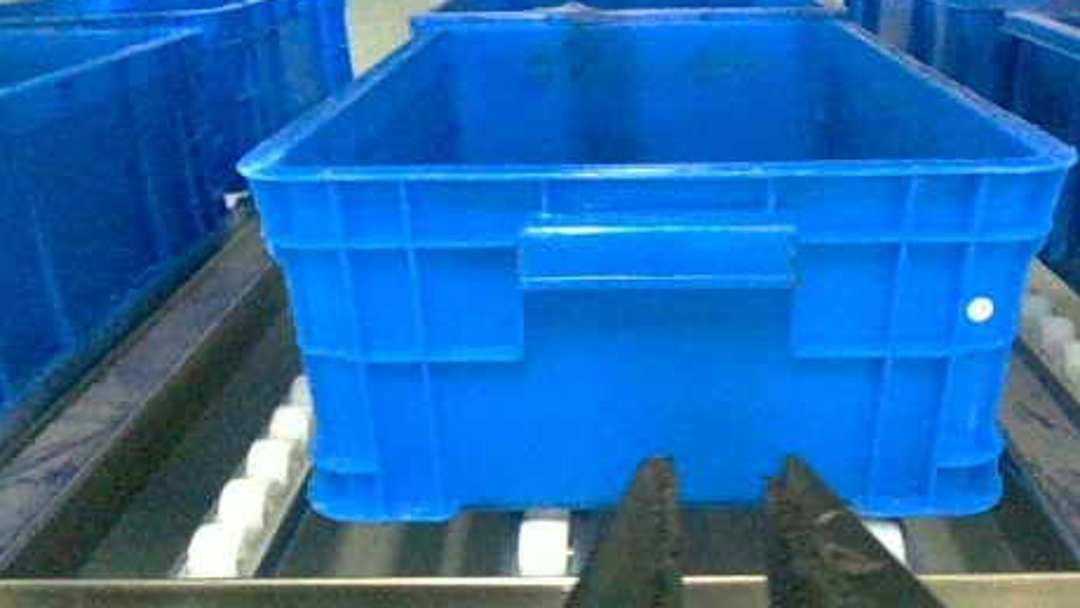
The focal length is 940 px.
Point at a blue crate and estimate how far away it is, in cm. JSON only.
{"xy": [658, 257], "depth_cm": 34.0}
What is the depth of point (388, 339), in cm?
37.3
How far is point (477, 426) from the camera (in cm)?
39.2
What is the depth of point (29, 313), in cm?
53.2
